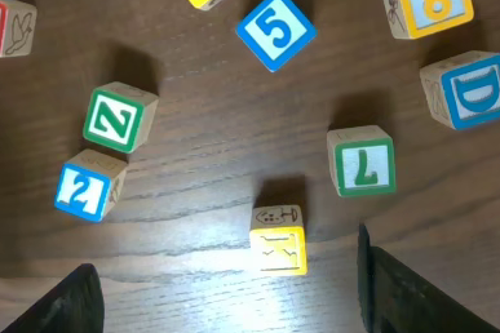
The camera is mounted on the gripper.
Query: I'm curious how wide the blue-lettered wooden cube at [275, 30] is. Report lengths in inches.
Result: 1.1
